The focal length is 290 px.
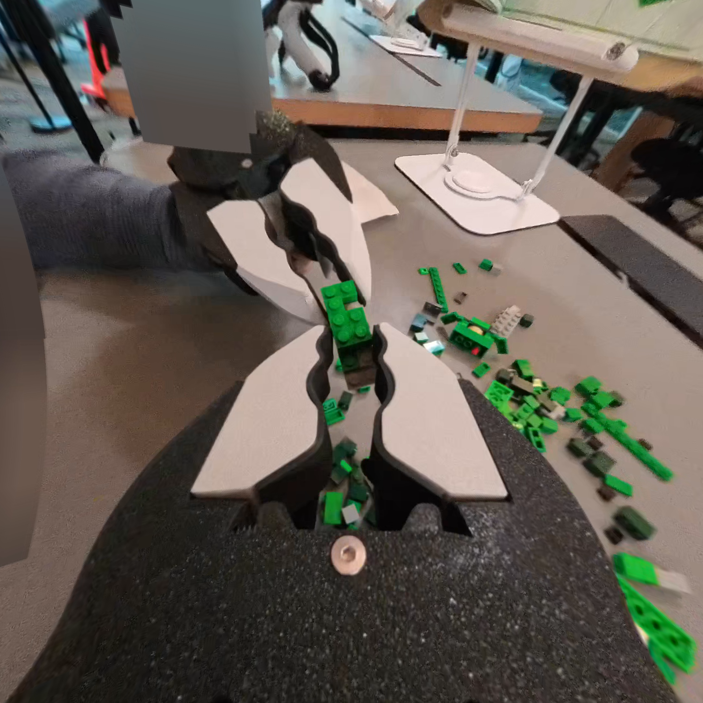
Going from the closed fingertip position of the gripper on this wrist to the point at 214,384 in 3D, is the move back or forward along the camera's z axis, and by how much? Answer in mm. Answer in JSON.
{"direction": "forward", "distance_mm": 71}

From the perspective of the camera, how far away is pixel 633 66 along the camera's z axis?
0.269 meters

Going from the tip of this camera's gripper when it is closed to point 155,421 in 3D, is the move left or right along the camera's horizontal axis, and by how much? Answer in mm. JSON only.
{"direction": "left", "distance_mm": 129}

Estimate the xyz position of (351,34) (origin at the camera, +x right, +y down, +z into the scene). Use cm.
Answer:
(-0.1, -96.2, 89.4)

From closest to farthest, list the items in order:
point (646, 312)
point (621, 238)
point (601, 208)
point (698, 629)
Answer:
1. point (698, 629)
2. point (646, 312)
3. point (621, 238)
4. point (601, 208)

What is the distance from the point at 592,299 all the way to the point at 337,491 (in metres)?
0.330

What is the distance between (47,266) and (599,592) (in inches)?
15.69

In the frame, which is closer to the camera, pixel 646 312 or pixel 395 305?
pixel 395 305

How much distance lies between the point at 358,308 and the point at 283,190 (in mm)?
85

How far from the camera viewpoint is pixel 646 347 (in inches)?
11.02

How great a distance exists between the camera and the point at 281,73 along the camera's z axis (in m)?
0.543

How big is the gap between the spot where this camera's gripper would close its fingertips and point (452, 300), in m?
0.185

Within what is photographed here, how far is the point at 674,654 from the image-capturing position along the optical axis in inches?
5.68

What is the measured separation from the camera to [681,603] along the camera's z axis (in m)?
0.161

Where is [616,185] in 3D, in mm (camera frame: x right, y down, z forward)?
(1913, -1204, 2133)

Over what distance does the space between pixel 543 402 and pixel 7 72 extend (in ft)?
15.088

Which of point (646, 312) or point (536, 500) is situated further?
point (646, 312)

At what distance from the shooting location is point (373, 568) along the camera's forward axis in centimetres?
4.8

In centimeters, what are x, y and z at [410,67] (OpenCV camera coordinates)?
(14.4, -68.6, 71.3)

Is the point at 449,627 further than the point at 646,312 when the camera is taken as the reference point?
No

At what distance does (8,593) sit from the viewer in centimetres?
14.0

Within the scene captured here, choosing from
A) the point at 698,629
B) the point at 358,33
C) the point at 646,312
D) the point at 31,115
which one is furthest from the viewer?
the point at 31,115

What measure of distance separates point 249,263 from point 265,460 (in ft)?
0.359

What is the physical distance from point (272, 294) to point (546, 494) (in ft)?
0.425

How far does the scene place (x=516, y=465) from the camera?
69 mm

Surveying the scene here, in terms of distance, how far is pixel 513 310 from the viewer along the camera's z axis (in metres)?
0.287

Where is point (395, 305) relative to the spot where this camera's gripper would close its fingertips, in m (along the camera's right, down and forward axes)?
(0.042, -0.034, 0.138)
